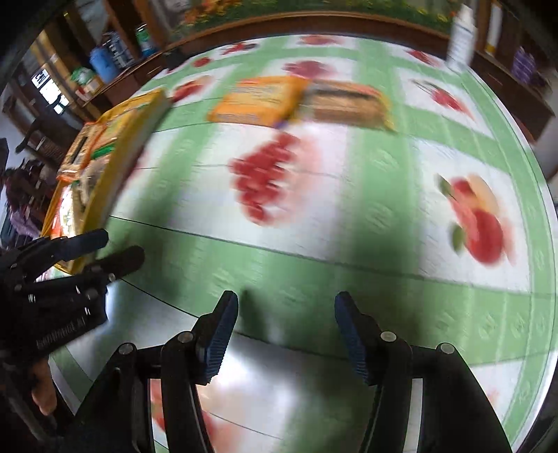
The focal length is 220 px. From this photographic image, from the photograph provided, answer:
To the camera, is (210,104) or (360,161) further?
(210,104)

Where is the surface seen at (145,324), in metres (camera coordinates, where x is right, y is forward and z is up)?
(-0.111, 0.135, -0.068)

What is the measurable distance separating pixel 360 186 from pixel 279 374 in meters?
0.14

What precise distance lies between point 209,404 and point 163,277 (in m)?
0.10

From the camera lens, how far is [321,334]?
0.383 ft

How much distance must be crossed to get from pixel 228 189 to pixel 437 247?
0.535 feet

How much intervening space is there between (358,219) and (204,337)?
0.12 m

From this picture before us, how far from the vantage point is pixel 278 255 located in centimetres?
13.9

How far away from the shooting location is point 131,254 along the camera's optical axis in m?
0.12

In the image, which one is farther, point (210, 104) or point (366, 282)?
point (210, 104)

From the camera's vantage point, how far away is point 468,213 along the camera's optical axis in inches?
4.91

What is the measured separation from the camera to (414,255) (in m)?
0.12

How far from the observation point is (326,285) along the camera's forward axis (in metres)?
0.13

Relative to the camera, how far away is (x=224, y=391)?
110mm

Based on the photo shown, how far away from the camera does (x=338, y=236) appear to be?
13.7cm

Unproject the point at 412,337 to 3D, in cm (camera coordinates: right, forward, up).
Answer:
(7.8, 10.5, -6.0)

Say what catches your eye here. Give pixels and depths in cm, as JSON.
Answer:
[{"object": "box", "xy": [115, 153], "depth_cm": 18.0}]
